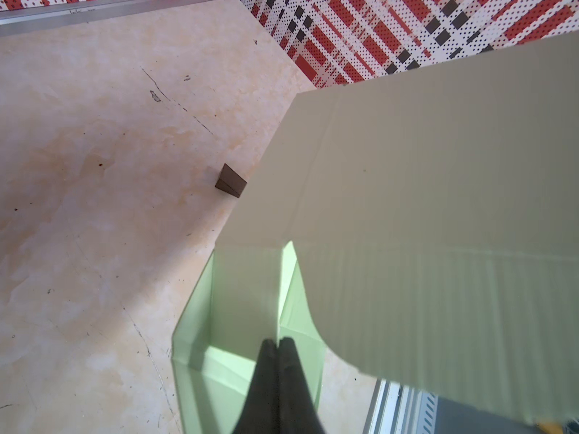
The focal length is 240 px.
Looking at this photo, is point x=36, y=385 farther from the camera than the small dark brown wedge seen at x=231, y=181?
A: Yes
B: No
B: No
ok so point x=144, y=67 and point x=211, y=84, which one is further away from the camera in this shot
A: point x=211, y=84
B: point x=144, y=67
A: point x=211, y=84
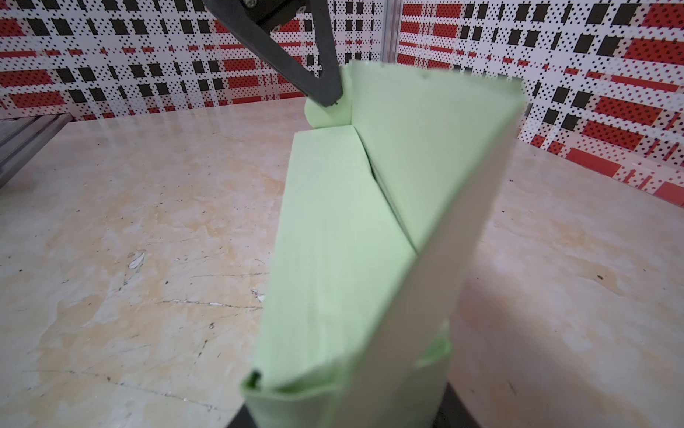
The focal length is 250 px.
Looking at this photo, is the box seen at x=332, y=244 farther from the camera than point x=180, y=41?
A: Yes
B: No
B: No
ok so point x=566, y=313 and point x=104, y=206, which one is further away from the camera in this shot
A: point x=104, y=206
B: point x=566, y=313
A: point x=104, y=206
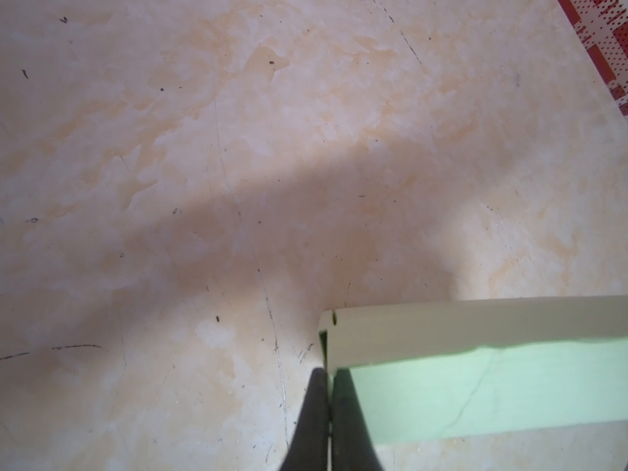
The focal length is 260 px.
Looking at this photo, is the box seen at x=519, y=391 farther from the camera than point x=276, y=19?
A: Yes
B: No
B: No
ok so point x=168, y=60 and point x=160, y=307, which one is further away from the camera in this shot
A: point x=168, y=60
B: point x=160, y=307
A: point x=168, y=60
